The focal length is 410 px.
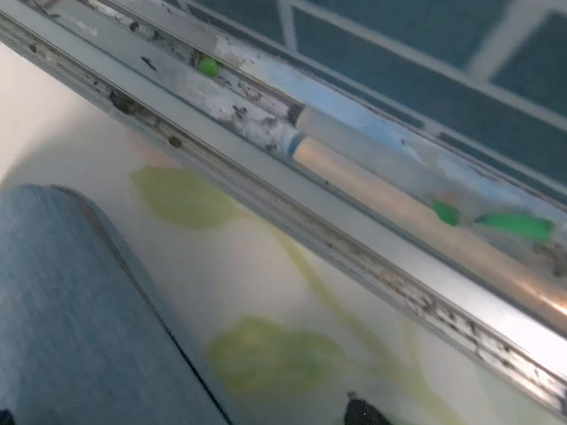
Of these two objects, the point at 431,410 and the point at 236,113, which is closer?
the point at 431,410

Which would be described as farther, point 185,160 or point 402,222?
point 402,222

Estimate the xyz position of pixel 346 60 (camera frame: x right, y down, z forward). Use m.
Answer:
(0.022, -0.054, 0.165)

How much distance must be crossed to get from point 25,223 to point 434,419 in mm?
126

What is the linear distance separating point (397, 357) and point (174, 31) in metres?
0.17

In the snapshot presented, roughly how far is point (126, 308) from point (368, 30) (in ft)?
0.37

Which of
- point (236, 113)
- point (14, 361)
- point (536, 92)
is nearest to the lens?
point (14, 361)

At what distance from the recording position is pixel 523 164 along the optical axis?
16.6 centimetres

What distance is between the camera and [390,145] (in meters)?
0.18

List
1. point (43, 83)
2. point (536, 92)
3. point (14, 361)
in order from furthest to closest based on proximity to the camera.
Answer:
point (43, 83)
point (536, 92)
point (14, 361)

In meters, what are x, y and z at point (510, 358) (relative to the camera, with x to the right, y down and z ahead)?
(0.067, 0.042, 0.154)

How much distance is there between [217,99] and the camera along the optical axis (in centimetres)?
19.6

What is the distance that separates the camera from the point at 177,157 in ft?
0.47

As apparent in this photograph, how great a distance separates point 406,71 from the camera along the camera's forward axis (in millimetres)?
152

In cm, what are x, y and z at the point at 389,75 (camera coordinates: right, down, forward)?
(3.5, -4.6, 15.9)

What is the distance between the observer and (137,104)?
0.558 feet

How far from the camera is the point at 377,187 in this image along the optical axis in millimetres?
179

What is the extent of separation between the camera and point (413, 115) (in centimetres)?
17.7

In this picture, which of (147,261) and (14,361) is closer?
(14,361)

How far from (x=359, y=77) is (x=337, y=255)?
73mm

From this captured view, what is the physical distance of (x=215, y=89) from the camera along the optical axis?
0.20 meters

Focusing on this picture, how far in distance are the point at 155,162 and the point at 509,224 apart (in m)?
0.13

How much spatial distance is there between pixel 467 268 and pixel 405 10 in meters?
0.09
